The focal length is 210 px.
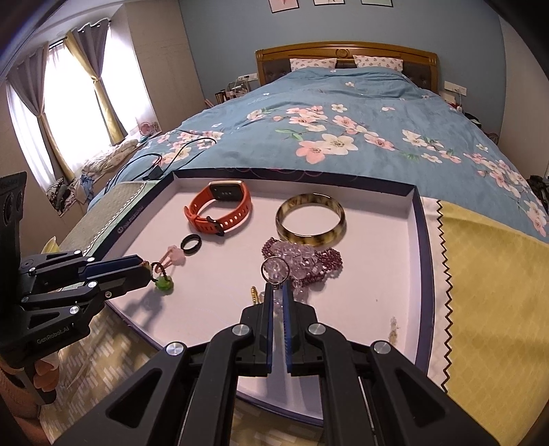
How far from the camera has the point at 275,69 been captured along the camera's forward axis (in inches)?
64.74

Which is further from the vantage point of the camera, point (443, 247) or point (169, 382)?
point (443, 247)

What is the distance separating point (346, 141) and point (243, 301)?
442mm

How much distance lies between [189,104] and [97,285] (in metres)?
2.847

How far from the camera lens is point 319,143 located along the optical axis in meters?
0.429

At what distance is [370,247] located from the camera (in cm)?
15.9

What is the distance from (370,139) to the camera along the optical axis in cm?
46.3

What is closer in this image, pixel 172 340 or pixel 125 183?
pixel 172 340

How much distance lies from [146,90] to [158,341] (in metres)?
2.559

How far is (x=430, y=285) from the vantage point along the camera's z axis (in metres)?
0.099

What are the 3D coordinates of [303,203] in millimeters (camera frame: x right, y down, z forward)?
(27, -33, 205)

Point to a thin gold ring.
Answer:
[275,271]

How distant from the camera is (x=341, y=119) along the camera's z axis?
1.911 feet

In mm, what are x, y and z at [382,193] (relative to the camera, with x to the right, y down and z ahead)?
(99, -41, 175)

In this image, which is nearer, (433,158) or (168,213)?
(168,213)

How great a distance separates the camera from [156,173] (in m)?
0.616

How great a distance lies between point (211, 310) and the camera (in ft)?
0.475

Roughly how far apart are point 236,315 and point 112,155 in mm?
2285

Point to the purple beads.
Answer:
(309,257)
